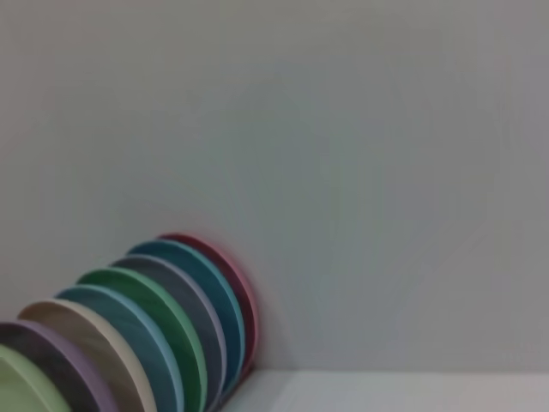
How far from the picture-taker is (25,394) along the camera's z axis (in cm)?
38.5

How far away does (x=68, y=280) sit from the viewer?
0.777 m

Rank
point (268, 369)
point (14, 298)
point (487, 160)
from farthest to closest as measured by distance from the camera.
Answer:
point (14, 298) > point (268, 369) > point (487, 160)

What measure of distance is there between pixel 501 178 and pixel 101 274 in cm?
39.4

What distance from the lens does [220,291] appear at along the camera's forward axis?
0.556 meters

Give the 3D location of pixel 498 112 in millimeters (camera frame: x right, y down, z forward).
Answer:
(179, -78, 429)

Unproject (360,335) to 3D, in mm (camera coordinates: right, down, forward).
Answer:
(86, 137, 557)

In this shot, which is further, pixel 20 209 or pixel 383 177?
pixel 20 209

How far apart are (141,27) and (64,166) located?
233 mm

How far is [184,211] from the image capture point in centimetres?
61.9

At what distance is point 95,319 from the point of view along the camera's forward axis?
456mm

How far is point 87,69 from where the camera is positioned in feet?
2.031

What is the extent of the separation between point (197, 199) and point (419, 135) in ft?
0.877

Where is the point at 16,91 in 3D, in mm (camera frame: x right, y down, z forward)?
(-345, -152, 687)

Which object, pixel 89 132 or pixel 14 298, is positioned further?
pixel 14 298

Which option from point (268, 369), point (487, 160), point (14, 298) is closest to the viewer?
point (487, 160)

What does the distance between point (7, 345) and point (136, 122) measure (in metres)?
0.284

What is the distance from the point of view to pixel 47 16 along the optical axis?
0.624 m

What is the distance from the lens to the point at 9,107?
0.703m

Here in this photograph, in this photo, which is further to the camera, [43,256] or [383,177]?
[43,256]

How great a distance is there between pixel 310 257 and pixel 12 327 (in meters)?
0.286

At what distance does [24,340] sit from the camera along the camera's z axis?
42.5 centimetres

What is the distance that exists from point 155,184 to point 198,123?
4.19 inches
